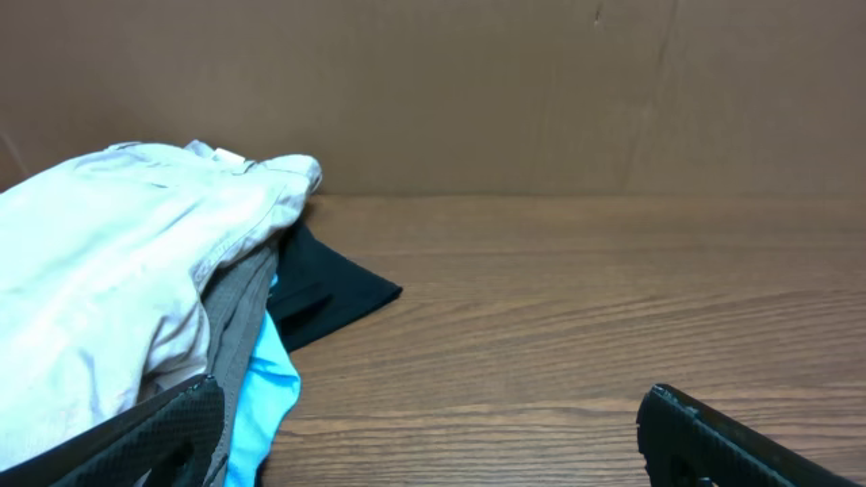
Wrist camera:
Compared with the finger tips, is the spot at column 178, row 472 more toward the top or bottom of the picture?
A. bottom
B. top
A

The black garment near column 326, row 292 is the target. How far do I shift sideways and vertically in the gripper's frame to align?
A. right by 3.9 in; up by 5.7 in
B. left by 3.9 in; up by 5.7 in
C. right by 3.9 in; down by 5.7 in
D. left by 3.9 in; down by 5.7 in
D

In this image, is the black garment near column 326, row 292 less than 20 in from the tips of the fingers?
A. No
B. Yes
B

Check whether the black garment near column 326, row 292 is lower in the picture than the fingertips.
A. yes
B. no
B

